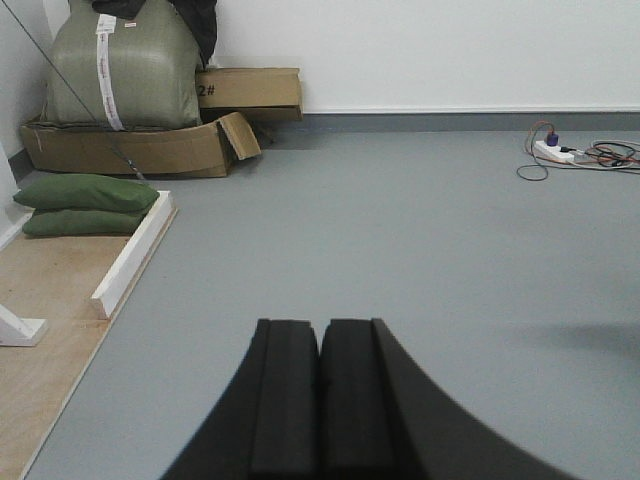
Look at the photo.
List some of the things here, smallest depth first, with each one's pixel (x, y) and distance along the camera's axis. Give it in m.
1. wooden platform: [79, 285]; 1.588 m
2. green sandbag: [56, 191]; 1.789 m
3. green sandbag: [66, 222]; 1.808 m
4. green sandbag: [154, 59]; 2.067 m
5. cardboard box: [207, 149]; 2.194 m
6. cardboard box: [260, 94]; 2.346 m
7. white power strip: [541, 149]; 2.430 m

